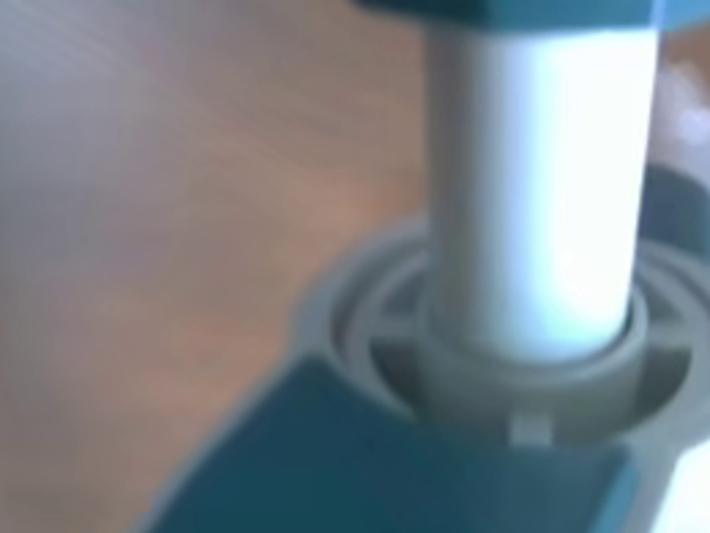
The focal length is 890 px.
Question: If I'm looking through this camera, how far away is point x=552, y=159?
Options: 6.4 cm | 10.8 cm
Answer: 6.4 cm

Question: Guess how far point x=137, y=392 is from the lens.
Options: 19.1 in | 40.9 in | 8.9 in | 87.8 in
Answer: 8.9 in

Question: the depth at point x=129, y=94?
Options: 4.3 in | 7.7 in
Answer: 7.7 in

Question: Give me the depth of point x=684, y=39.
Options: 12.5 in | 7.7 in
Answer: 12.5 in

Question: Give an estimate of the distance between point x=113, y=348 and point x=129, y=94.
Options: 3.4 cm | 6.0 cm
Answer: 6.0 cm

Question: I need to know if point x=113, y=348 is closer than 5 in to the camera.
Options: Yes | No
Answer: No

